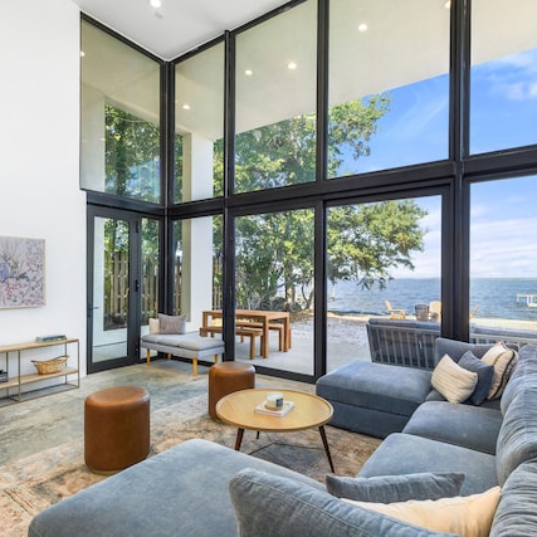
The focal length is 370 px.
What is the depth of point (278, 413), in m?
2.584
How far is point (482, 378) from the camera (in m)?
2.750
